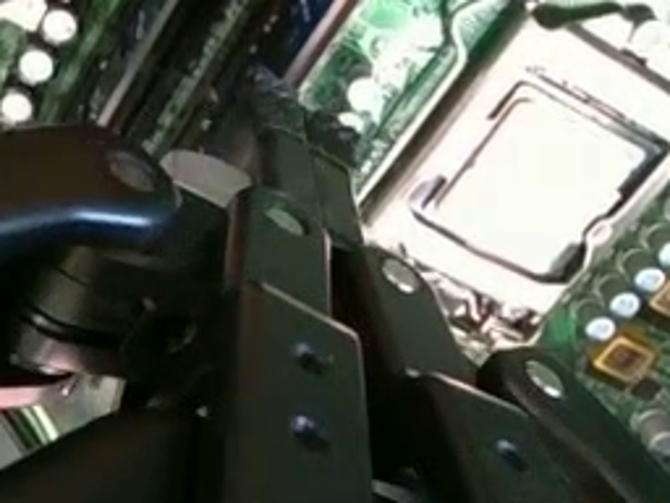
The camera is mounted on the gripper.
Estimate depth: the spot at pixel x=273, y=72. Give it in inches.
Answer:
Estimated at 7.4 in.
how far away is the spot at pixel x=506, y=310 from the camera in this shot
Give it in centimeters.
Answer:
Depth: 22.5 cm.
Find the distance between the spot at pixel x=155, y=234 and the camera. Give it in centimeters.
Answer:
11.1 cm from the camera.
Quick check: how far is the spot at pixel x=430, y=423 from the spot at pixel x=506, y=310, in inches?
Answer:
Roughly 5.1 in.
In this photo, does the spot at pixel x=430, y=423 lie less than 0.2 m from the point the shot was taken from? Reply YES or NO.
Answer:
YES
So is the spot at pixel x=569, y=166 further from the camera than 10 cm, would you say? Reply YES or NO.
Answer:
YES
